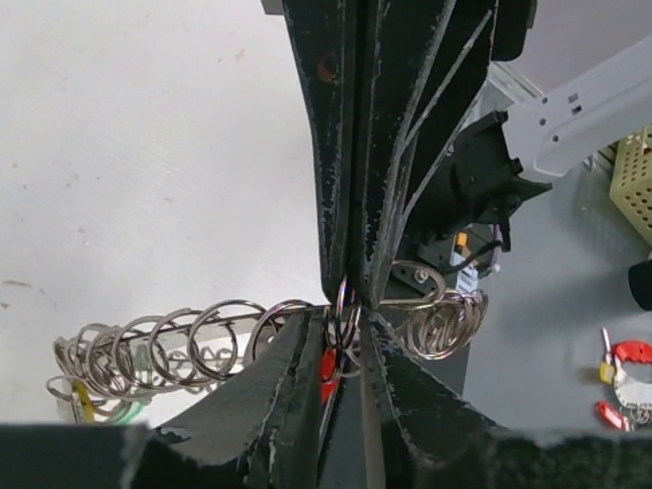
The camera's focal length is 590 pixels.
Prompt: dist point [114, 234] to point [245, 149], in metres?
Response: around 0.144 metres

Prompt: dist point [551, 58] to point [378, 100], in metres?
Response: around 0.789 metres

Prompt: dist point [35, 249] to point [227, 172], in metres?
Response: around 0.167 metres

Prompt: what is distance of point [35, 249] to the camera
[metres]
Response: around 0.406 metres

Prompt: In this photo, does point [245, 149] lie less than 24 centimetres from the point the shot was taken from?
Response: no

